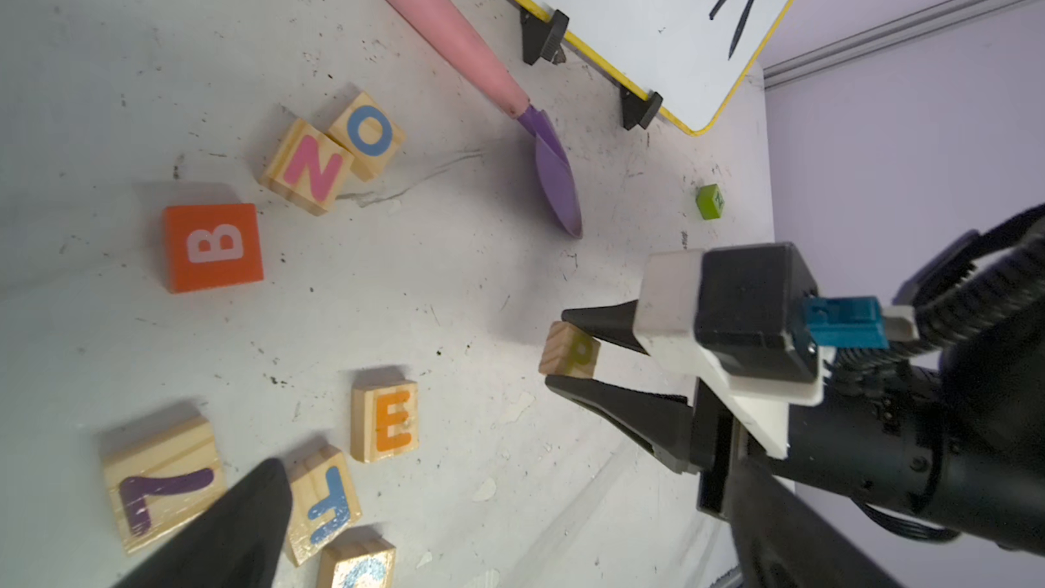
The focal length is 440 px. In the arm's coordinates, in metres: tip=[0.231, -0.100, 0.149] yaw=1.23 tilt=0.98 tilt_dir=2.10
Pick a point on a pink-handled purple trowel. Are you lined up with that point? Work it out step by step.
Pink-handled purple trowel: at (461, 37)
Where the gripper would land if it went straight down: (299, 412)
Error right in the image ≈ 0.062 m
Error up in the image ≈ 0.192 m
Image right, in the arm's axes = (cos(yaw), sin(yaw)) = (cos(1.23), sin(1.23)) = (0.334, 0.942)
Image up, in the arm's axes = (-sin(yaw), cos(yaw)) = (-0.942, 0.334)
Move = error right × image right + error up × image up = 0.062 × (0.334, 0.942) + 0.192 × (-0.942, 0.334) = (-0.160, 0.123) m
Target = tip + move = (0.231, -0.100) + (-0.160, 0.123) = (0.071, 0.023) m
Distance to move = √((-0.160)² + 0.123²) = 0.202 m
Lined up (within 0.02 m)? 0.202 ≥ 0.02, so no
